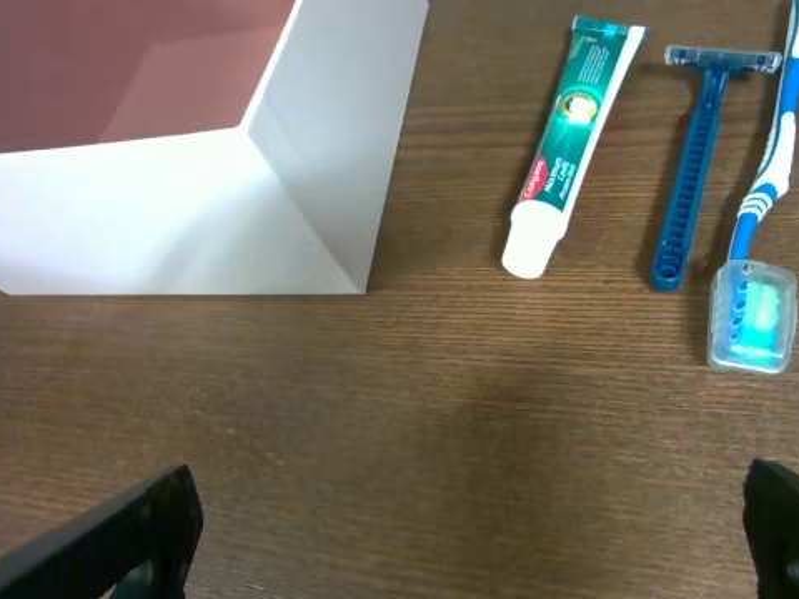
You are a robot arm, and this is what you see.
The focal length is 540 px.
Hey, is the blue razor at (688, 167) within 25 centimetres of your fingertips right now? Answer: yes
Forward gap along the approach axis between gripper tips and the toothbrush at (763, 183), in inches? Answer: about 5 inches
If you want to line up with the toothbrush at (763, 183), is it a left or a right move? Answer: right
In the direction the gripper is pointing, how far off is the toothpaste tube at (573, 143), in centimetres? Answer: about 15 centimetres
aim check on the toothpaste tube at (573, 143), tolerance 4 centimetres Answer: no
